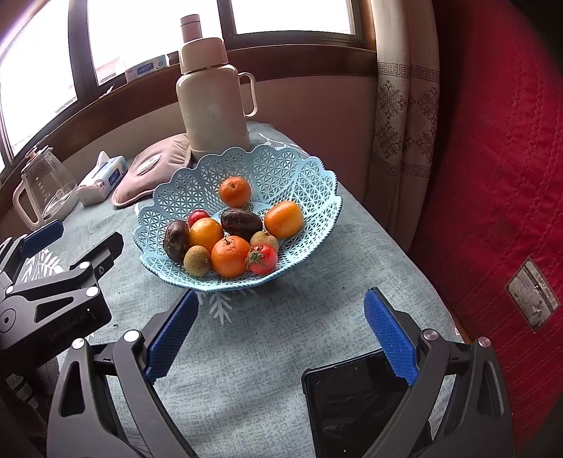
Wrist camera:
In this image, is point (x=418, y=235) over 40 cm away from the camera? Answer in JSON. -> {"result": true}
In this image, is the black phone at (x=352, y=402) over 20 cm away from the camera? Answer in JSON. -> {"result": false}
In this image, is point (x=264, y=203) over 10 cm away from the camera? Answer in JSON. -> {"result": true}
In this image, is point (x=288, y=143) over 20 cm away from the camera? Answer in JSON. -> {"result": true}
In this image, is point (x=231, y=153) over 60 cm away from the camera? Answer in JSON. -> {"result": false}
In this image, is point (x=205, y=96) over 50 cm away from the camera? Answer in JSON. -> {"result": false}
